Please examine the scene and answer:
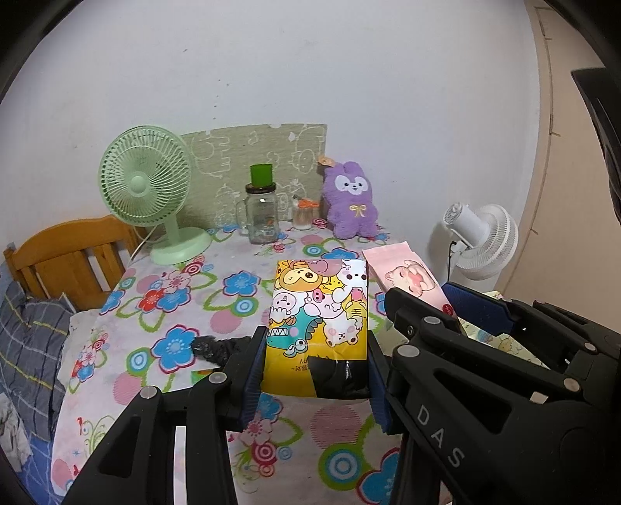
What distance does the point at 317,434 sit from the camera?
0.719 feet

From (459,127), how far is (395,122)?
276mm

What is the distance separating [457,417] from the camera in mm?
40

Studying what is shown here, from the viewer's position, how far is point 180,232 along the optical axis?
1.898 ft

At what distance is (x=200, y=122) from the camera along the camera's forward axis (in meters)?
0.481

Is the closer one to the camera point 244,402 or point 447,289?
point 244,402

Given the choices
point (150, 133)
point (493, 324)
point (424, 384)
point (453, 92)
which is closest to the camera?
point (424, 384)

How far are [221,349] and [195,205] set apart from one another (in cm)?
48.8

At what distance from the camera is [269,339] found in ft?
0.331

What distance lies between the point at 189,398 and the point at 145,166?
1.444 ft

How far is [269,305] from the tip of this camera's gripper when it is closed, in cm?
27.3

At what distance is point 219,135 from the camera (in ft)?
1.697

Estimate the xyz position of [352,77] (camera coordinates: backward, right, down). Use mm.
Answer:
(-489, 108, -530)

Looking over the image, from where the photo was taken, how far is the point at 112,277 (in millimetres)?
611

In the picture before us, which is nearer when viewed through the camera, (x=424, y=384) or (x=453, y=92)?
(x=424, y=384)

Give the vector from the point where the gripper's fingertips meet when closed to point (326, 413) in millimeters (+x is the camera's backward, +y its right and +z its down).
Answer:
(-111, 16, 129)

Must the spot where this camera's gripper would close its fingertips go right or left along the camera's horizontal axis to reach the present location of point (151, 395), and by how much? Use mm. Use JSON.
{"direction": "left", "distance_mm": 55}

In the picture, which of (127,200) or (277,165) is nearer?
(127,200)

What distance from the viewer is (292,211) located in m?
0.628

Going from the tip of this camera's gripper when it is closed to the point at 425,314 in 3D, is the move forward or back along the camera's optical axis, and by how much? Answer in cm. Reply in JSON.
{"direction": "back", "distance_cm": 3.2}

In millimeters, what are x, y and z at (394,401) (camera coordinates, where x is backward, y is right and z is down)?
(-65, 26, 41)

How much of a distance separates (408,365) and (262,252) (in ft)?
1.627

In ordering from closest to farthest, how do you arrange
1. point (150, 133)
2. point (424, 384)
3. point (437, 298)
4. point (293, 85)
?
point (424, 384), point (437, 298), point (150, 133), point (293, 85)

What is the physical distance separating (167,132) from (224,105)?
234 mm

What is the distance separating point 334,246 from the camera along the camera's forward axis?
561 mm

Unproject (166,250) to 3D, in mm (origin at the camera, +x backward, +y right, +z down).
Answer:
(-498, -355, -51)

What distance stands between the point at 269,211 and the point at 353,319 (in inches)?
18.43
